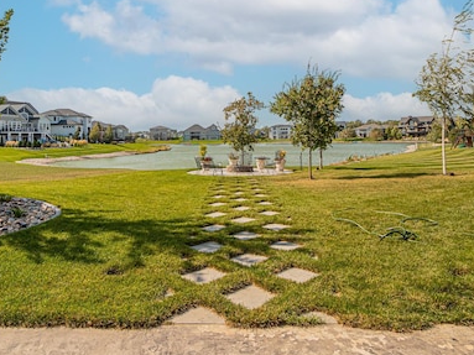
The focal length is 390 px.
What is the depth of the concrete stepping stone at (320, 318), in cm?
317.6
